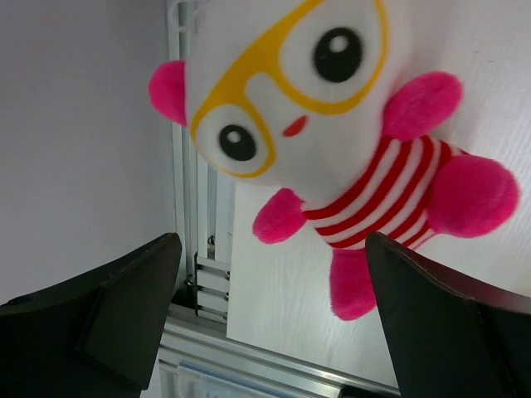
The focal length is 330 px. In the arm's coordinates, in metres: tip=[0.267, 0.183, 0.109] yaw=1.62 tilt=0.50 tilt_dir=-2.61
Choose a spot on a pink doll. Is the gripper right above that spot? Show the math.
Pink doll: pixel (288, 95)
Going straight down, the gripper lands at: (290, 203)
Gap right in the image: about 0.004 m
Gap up in the image: about 0.064 m
Image right, in the arm's axes = (cos(yaw), sin(yaw)) = (cos(1.62), sin(1.62)) = (-0.049, 0.999)
Image up, in the arm's axes = (-sin(yaw), cos(yaw)) = (-0.999, -0.049)
Move = gap right * image right + gap up * image up = 0.004 * (-0.049, 0.999) + 0.064 * (-0.999, -0.049) = (-0.064, 0.001) m
Goal = tip + move = (0.267, 0.183) + (-0.064, 0.001) = (0.203, 0.184) m
Length of the move = sqrt((-0.064)^2 + 0.001^2) = 0.064 m
Lined up (within 0.02 m)? 0.064 >= 0.02, so no
